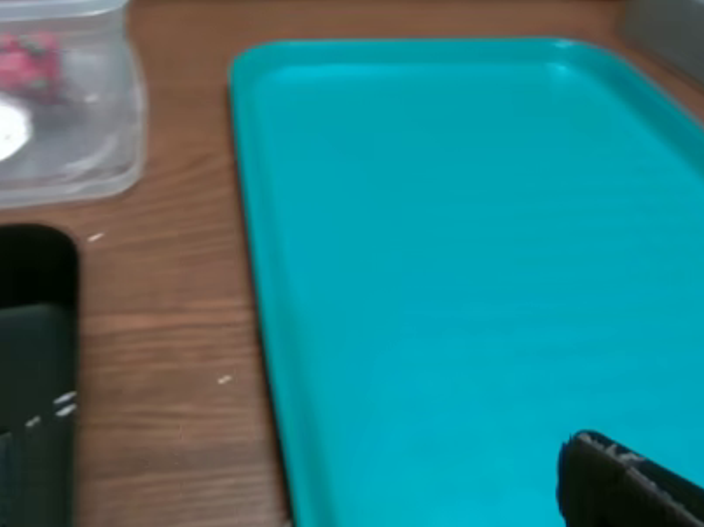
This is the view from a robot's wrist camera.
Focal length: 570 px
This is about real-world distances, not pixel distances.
the point at x=668, y=320 distance from the point at x=16, y=11: 33.0 cm
the point at x=16, y=11 camera distance: 22.5 cm
larger camera distance the point at x=603, y=35 or the point at x=668, y=320: The point at x=603, y=35
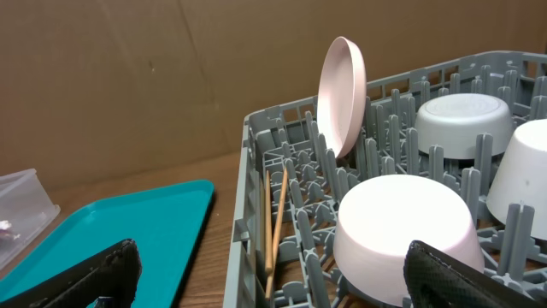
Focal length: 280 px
the point at x=392, y=38 distance from the point at x=113, y=50: 56.0 cm
the point at x=326, y=215 camera distance: 34.9 cm
larger camera distance the point at x=361, y=151 or the point at x=441, y=84: The point at x=441, y=84
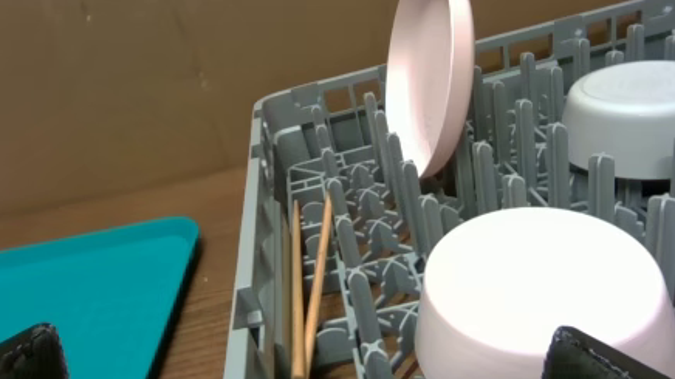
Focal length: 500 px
the point at x=493, y=276 distance from the point at x=25, y=45: 58.8 cm
the point at x=649, y=273 camera distance: 22.0 cm
larger camera distance the point at x=25, y=45 or the point at x=493, y=276: The point at x=25, y=45
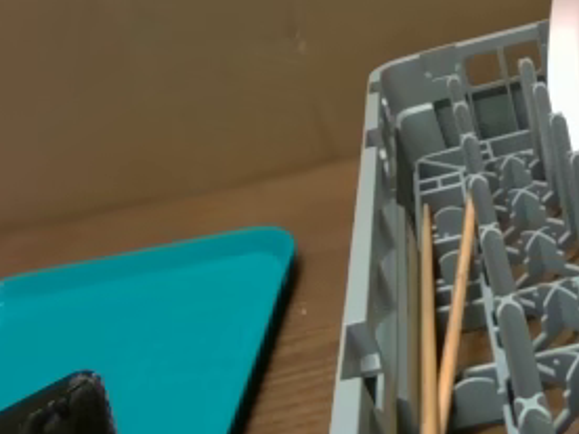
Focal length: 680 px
the point at x=531, y=135 distance from the point at x=504, y=420: 26.3 cm
the point at x=215, y=284 camera distance: 53.5 cm
larger camera distance the point at x=391, y=189 or the point at x=418, y=399: The point at x=391, y=189
